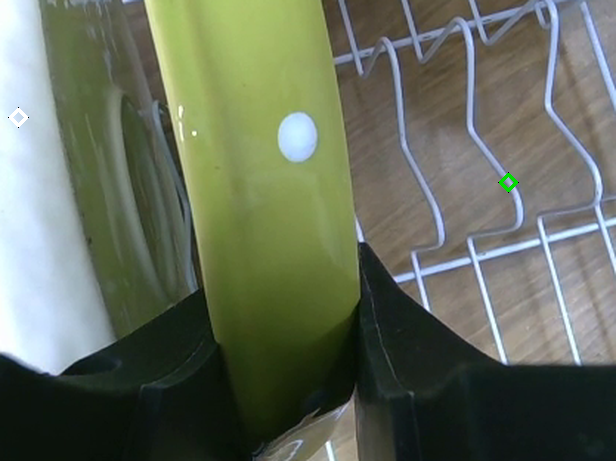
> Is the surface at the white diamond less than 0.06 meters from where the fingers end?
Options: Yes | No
No
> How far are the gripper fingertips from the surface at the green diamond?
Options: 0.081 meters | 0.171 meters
0.171 meters
